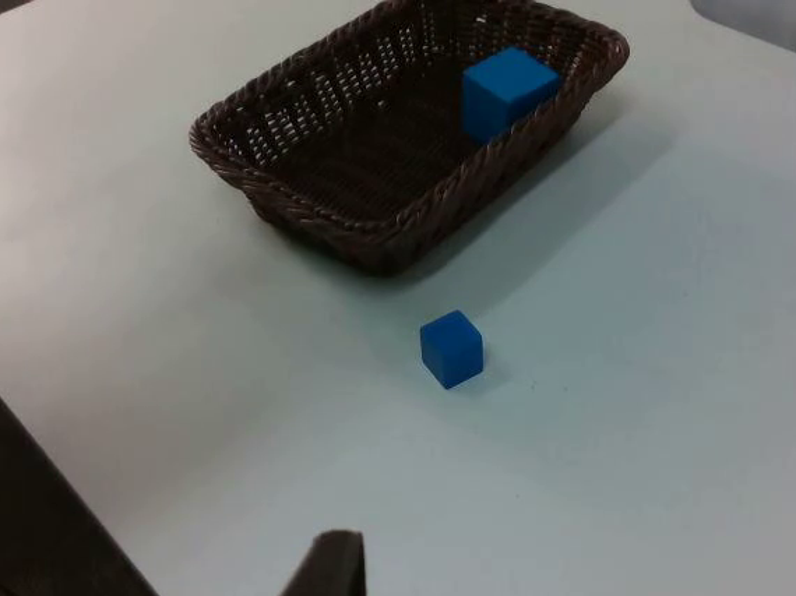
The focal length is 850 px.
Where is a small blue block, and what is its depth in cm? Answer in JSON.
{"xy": [506, 84], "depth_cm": 59.8}
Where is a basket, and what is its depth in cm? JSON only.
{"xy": [344, 145], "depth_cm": 65.5}
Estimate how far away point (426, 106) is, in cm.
68.4
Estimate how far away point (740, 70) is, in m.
0.71
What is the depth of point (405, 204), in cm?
60.1
